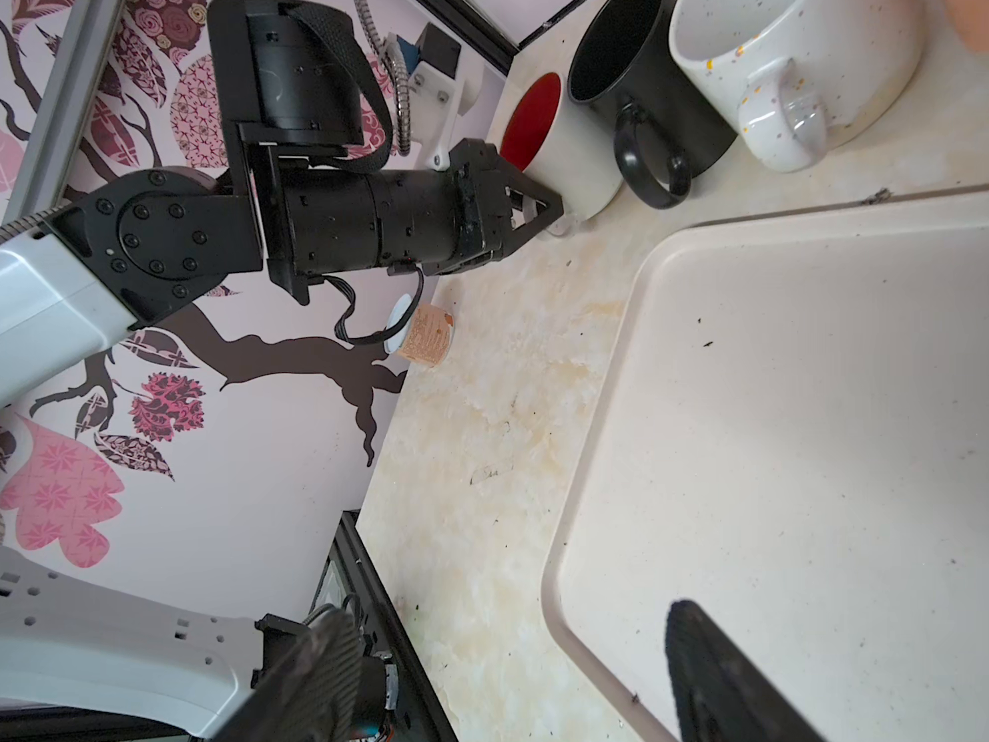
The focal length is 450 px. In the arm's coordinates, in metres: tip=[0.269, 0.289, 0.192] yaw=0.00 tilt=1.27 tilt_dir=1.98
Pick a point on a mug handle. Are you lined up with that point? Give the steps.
Mug handle: at (663, 198)
Where the gripper would land if lowered straight down: (841, 659)
Gap right in the image ≈ 0.007 m, after correcting for the viewing angle (in raw pixels, the point is left of the landing spot)
Gap up in the image ≈ 0.239 m
Image right, in the arm's axes = (cos(yaw), sin(yaw)) = (cos(0.00), sin(0.00)) = (1.000, 0.000)
Image up, in the arm's axes = (-sin(yaw), cos(yaw)) = (0.000, 1.000)
Move = gap right × image right + gap up × image up = 0.007 × (1.000, 0.000) + 0.239 × (0.000, 1.000) = (0.007, 0.239) m
Target = tip + move = (0.269, 0.289) + (0.007, 0.239) = (0.276, 0.528) m
Distance to move = √(0.007² + 0.239²) = 0.239 m
Lined up (within 0.02 m)? 0.239 ≥ 0.02, so no
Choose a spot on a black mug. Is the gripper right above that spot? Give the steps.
Black mug: at (627, 79)
Where the gripper would land if lowered straight down: (841, 659)
Gap right in the image ≈ 0.031 m, after correcting for the viewing angle (in raw pixels, the point is left of the landing spot)
Gap up in the image ≈ 0.270 m
Image right, in the arm's axes = (cos(yaw), sin(yaw)) = (cos(0.00), sin(0.00)) = (1.000, 0.000)
Image up, in the arm's axes = (-sin(yaw), cos(yaw)) = (0.000, 1.000)
Move = gap right × image right + gap up × image up = 0.031 × (1.000, 0.000) + 0.270 × (0.000, 1.000) = (0.031, 0.270) m
Target = tip + move = (0.269, 0.289) + (0.031, 0.270) = (0.300, 0.559) m
Distance to move = √(0.031² + 0.270²) = 0.272 m
Lined up (within 0.02 m)? 0.272 ≥ 0.02, so no
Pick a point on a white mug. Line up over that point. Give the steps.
White mug: at (805, 67)
Where the gripper would land if lowered straight down: (841, 659)
Gap right in the image ≈ 0.095 m, after correcting for the viewing angle (in raw pixels, the point is left of the landing spot)
Gap up in the image ≈ 0.201 m
Image right, in the arm's axes = (cos(yaw), sin(yaw)) = (cos(0.00), sin(0.00)) = (1.000, 0.000)
Image up, in the arm's axes = (-sin(yaw), cos(yaw)) = (0.000, 1.000)
Move = gap right × image right + gap up × image up = 0.095 × (1.000, 0.000) + 0.201 × (0.000, 1.000) = (0.095, 0.201) m
Target = tip + move = (0.269, 0.289) + (0.095, 0.201) = (0.364, 0.490) m
Distance to move = √(0.095² + 0.201²) = 0.222 m
Lined up before moving (within 0.02 m)? 0.222 ≥ 0.02, so no
